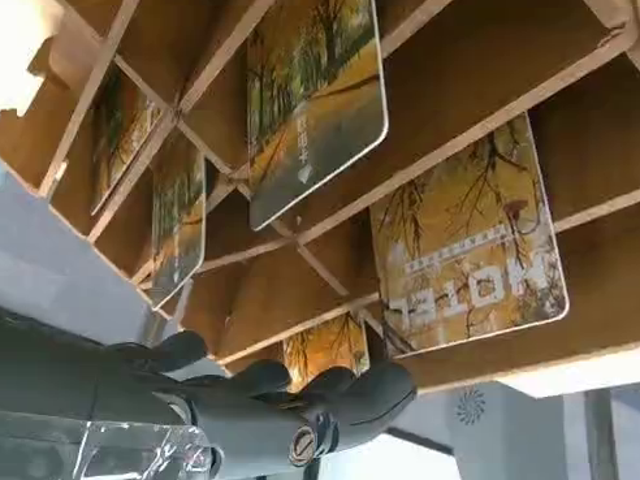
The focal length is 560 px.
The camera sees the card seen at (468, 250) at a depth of 14 cm.
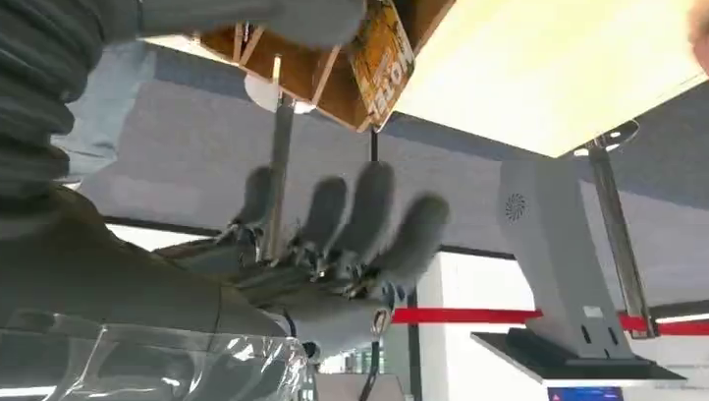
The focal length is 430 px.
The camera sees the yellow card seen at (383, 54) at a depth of 20 cm.
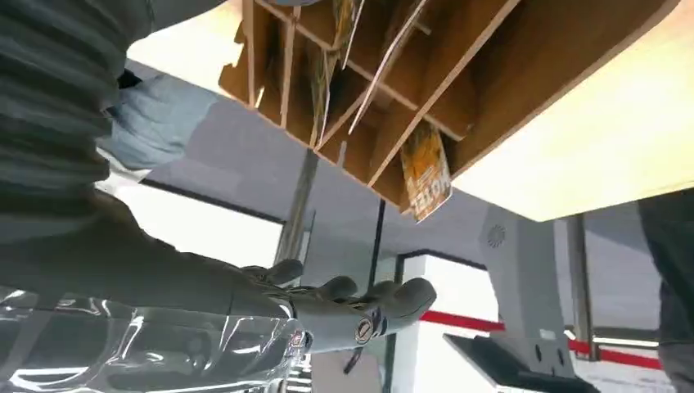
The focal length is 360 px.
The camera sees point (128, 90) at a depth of 75 cm.
